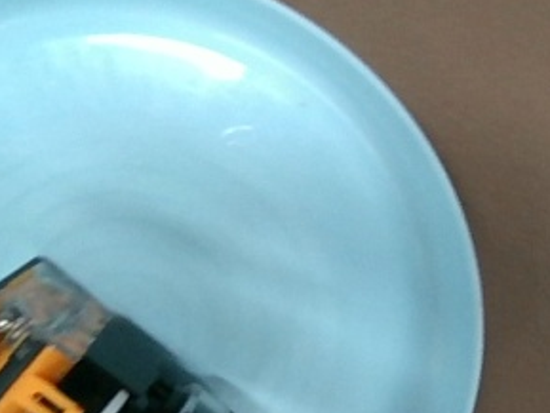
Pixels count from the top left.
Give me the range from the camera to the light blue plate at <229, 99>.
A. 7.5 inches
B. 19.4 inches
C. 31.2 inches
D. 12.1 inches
A. 7.5 inches

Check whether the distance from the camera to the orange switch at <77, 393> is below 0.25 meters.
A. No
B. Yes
B. Yes

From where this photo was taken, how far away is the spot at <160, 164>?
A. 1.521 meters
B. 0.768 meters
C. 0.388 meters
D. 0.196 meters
D. 0.196 meters

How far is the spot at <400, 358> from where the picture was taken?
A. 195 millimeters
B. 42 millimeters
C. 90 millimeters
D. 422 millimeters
A. 195 millimeters

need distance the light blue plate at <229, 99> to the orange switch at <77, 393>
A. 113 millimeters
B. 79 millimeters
B. 79 millimeters

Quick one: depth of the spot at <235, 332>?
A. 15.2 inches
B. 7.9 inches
B. 7.9 inches

